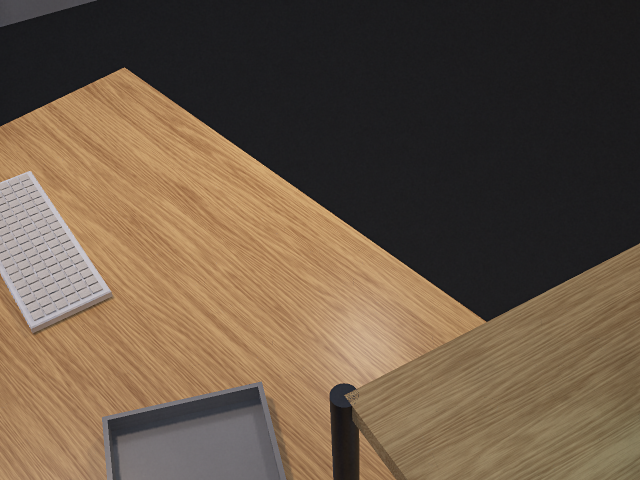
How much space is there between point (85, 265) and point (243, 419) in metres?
0.392

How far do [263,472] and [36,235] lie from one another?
590 millimetres

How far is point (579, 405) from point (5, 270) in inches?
41.67

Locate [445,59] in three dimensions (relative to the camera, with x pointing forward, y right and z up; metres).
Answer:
(3.325, 0.475, 0.684)

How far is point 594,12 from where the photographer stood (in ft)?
11.581

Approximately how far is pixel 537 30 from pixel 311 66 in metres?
0.911

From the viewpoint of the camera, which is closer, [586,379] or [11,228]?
[586,379]

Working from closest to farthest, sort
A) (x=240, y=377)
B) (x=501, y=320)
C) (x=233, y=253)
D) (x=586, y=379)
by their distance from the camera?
(x=586, y=379) → (x=501, y=320) → (x=240, y=377) → (x=233, y=253)

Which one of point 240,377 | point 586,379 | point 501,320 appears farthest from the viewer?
point 240,377

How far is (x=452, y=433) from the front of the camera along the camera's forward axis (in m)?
0.565

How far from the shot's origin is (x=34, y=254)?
1.413 m

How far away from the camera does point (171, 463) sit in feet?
3.758

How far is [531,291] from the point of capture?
8.106 feet

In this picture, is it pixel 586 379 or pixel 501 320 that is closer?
pixel 586 379

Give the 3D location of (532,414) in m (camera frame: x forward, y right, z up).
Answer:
(0.573, 0.139, -0.114)

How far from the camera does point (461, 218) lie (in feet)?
8.841

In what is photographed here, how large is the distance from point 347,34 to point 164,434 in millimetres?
2557

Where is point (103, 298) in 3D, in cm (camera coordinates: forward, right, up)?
(135.4, -33.4, -9.0)

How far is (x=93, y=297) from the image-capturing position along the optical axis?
1.346 m

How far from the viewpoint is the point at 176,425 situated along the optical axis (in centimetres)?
118.7

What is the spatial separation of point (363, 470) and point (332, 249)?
406 millimetres

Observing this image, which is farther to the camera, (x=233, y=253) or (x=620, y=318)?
(x=233, y=253)

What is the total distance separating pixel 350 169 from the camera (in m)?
2.880
